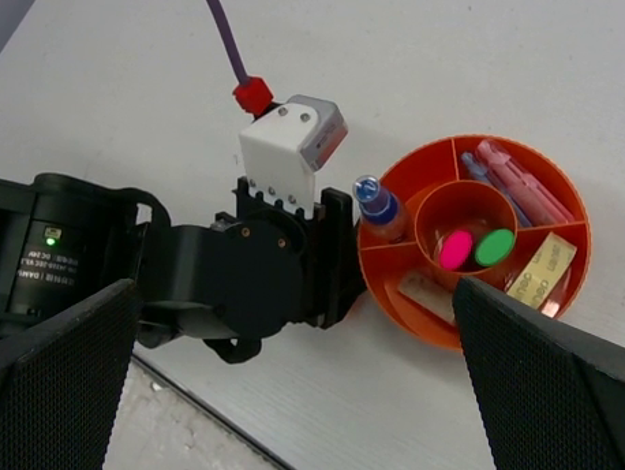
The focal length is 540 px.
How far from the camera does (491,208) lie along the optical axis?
34.9 centimetres

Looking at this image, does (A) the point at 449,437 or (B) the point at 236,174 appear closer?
(A) the point at 449,437

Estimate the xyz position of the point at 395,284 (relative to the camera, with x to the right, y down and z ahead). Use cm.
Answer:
(6.2, 3.7, 40.9)

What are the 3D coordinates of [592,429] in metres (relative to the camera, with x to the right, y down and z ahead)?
(0.042, 0.029, 0.082)

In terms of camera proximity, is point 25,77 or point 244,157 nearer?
point 244,157

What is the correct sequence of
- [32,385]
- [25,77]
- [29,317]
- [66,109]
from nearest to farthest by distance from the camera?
[32,385] → [29,317] → [66,109] → [25,77]

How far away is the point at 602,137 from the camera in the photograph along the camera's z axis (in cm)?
44.0

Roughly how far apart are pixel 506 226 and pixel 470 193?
0.103ft

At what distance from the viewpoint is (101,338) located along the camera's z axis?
0.121 m

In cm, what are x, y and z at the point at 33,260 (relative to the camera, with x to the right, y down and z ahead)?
(-12.9, 1.2, 24.5)

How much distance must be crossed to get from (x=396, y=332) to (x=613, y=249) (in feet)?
0.589

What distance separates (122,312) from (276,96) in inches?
17.63

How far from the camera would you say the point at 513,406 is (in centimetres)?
11.2

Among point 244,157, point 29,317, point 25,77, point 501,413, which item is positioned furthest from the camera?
point 25,77

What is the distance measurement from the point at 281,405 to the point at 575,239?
0.266 m

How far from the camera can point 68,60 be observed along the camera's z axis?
2.179 feet

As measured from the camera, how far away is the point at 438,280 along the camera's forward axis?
0.382 metres

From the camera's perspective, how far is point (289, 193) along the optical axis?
1.152 ft

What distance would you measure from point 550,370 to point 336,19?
52.3cm

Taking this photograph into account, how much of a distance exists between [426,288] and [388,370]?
87mm

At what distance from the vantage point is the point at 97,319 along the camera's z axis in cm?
11.9

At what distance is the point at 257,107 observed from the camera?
13.45 inches

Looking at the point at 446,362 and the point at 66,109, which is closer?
the point at 446,362
